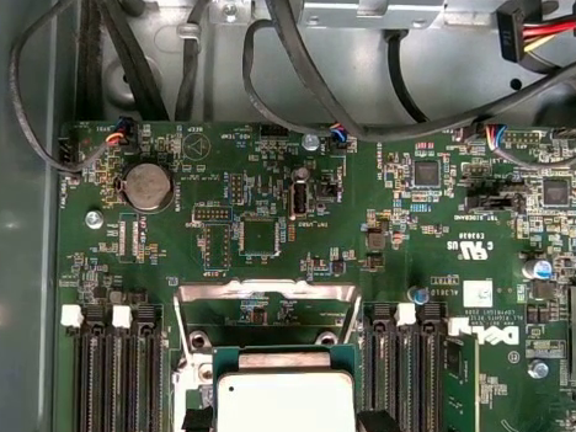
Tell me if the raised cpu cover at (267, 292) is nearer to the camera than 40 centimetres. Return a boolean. true
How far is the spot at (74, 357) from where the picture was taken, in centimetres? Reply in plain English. The depth of the spot at (74, 357) is 20.0 centimetres.
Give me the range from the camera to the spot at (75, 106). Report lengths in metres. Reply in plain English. In camera coordinates, the spot at (75, 106) has a depth of 0.225 metres.
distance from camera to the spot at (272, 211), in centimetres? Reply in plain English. Along the camera's viewing axis, the spot at (272, 211) is 21.5 centimetres out.
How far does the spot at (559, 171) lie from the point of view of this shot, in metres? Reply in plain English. From the viewpoint of this photo, the spot at (559, 171) is 0.225 metres away.
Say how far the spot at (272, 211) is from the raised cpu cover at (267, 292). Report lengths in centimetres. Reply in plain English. The raised cpu cover at (267, 292) lies at a distance from the spot at (272, 211) of about 3.6 centimetres.
